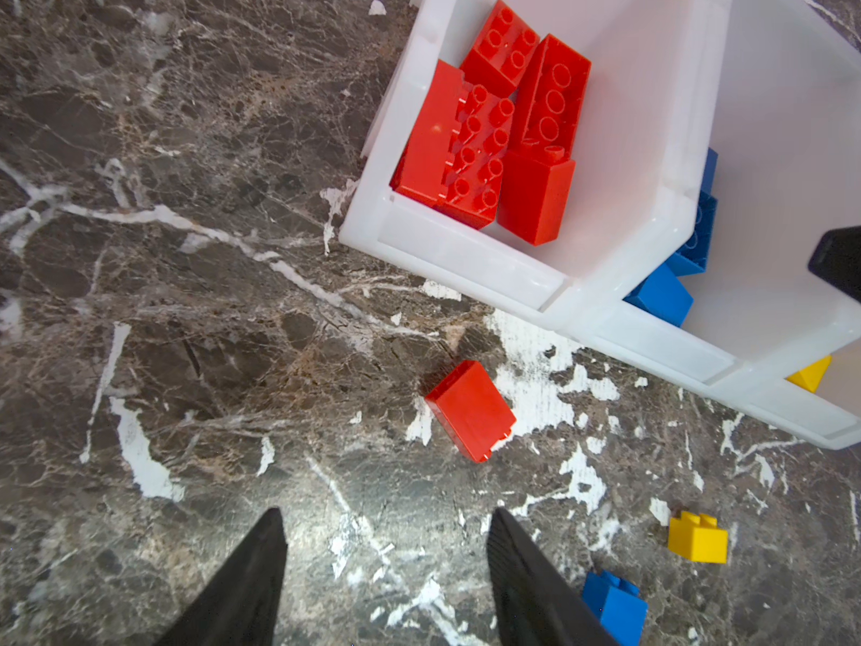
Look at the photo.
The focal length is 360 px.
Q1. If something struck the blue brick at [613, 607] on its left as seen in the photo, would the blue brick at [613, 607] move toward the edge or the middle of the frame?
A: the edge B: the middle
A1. A

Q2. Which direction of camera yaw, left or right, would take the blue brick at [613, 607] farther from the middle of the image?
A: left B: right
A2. A

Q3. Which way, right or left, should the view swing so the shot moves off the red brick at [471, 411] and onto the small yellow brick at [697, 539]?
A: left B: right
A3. B

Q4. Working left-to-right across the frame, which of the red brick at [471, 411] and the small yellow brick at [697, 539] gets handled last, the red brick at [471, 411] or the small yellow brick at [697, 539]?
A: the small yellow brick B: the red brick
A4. A

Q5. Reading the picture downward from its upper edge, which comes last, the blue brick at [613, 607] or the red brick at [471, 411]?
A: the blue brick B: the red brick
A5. A

